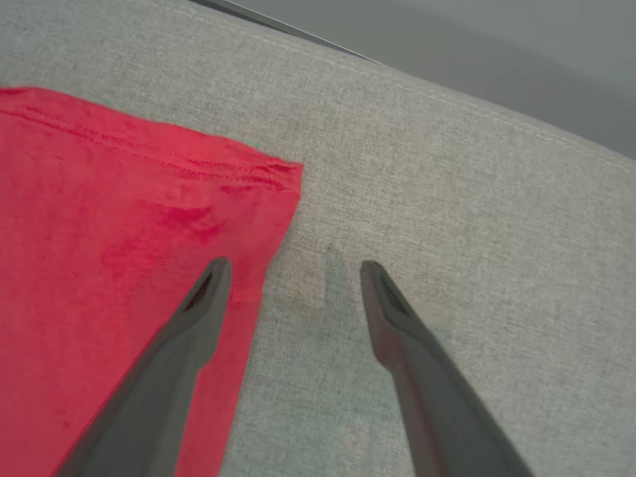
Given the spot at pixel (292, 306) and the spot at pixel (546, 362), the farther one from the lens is the spot at pixel (546, 362).
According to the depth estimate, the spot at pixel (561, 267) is 17.0 cm from the camera.
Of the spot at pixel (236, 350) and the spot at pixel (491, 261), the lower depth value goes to the spot at pixel (236, 350).
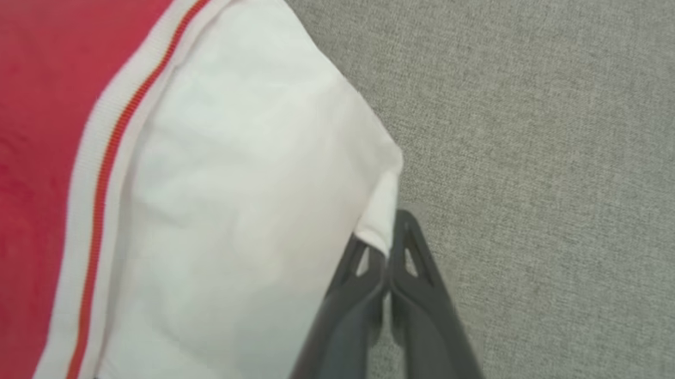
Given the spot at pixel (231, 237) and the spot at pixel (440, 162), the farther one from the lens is the spot at pixel (440, 162).
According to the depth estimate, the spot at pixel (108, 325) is 15.3 cm from the camera.
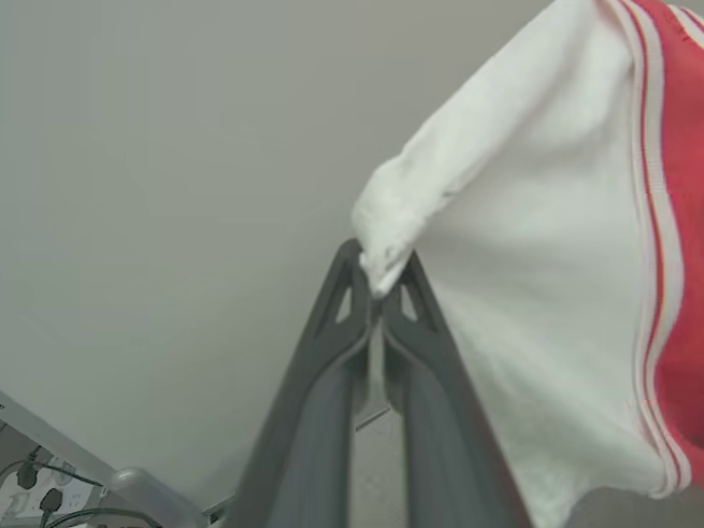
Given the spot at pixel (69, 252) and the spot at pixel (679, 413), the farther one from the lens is the spot at pixel (69, 252).
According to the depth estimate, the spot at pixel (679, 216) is 18.2 cm from the camera.
